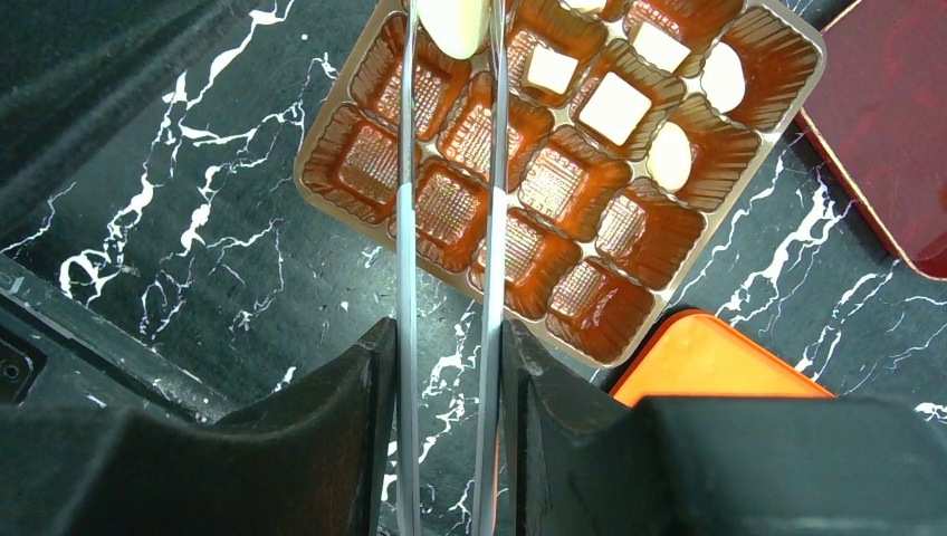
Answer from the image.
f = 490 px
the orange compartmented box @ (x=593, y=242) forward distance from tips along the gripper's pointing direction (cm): 7.1
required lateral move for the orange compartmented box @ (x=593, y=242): right
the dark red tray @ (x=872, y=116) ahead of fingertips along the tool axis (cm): 15.9
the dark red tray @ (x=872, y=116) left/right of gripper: right
